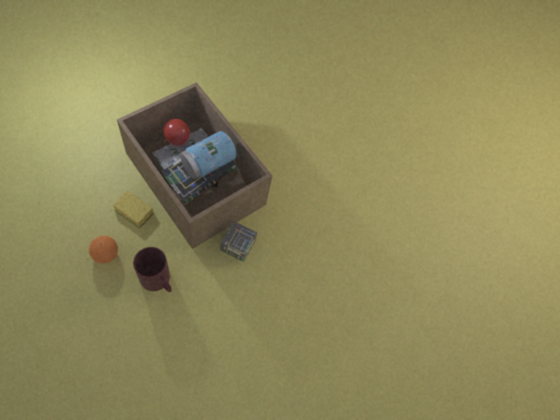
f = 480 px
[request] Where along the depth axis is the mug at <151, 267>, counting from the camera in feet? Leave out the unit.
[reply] 4
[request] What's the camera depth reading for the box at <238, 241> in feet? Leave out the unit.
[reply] 4
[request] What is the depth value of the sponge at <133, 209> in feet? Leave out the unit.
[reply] 4
